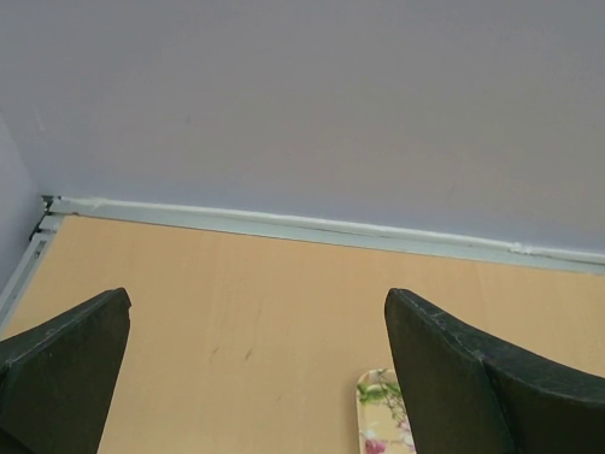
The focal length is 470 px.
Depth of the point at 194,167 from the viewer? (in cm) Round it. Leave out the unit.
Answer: 56
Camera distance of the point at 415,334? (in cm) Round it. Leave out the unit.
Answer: 12
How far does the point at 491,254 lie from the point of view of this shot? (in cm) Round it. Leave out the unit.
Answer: 59
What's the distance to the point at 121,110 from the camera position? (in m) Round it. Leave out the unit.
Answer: 0.50
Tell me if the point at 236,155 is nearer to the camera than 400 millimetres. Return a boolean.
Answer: False
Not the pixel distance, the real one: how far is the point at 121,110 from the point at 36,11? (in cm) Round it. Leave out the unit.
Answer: 12
